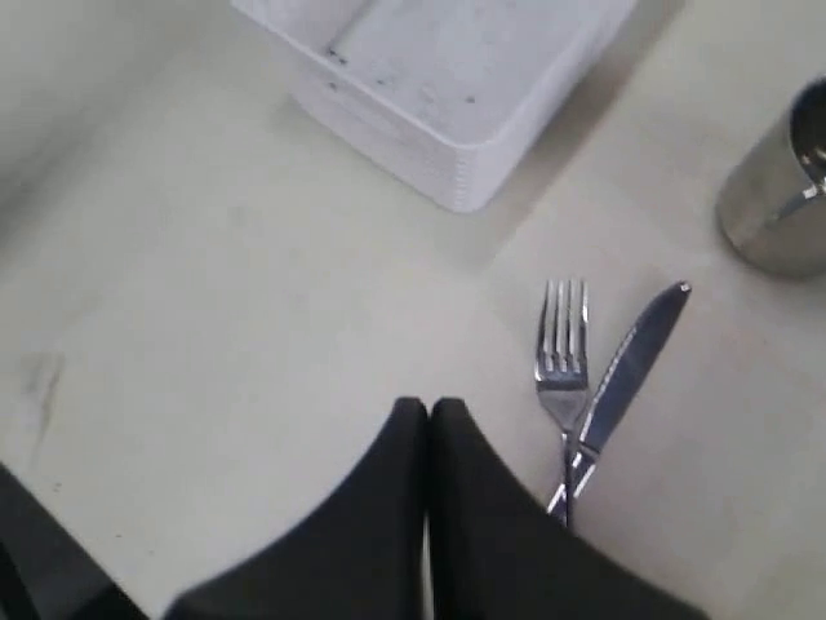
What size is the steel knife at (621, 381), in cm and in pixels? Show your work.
Actual size ≈ 10.9 cm
Edges: (574, 466), (677, 283)
Apparent size = √((677 − 574)² + (466 − 283)²) = 210 px
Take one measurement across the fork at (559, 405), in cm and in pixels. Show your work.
Actual size ≈ 2.2 cm
Edges: (543, 405), (586, 405)
Apparent size = 586 − 543 = 43 px
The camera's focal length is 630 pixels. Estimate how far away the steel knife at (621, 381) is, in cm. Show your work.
Depth = focal length × actual size / apparent size = 630 × 10.9 / 210 = 32.7 cm
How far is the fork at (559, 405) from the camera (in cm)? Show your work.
Depth = focal length × actual size / apparent size = 630 × 2.2 / 43 = 32.2 cm
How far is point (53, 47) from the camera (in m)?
0.40
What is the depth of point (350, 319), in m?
0.34
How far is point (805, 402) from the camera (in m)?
0.32
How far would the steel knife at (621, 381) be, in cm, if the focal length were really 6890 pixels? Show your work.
Depth = focal length × actual size / apparent size = 6890 × 10.9 / 210 = 357.6 cm
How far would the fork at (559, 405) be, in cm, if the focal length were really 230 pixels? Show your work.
Depth = focal length × actual size / apparent size = 230 × 2.2 / 43 = 11.8 cm
